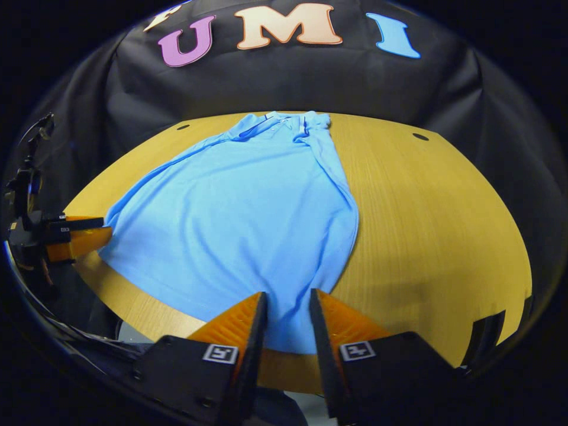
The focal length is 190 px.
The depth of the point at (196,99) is 0.58 metres.
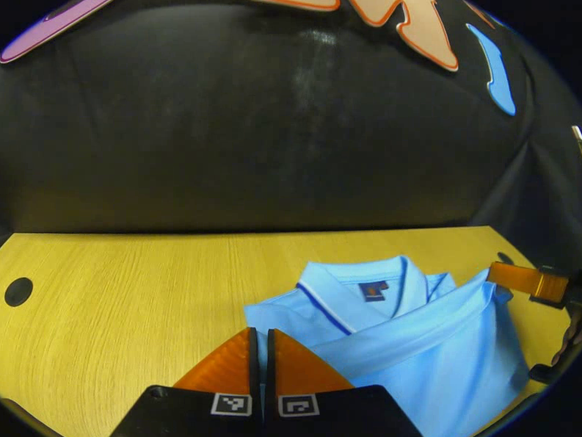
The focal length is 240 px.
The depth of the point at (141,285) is 0.19 metres.
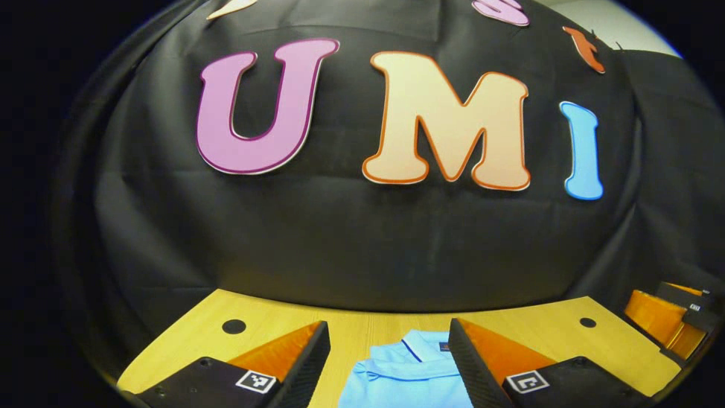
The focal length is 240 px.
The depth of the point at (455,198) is 0.40 metres.
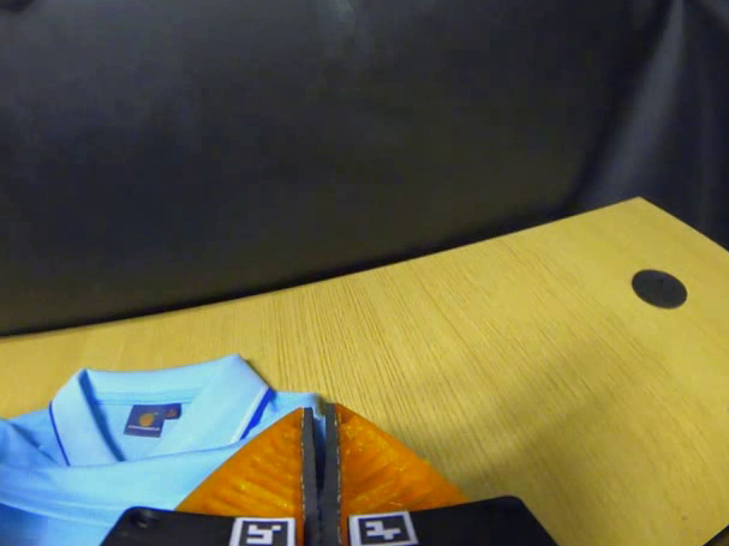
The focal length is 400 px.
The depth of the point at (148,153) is 0.20 metres.
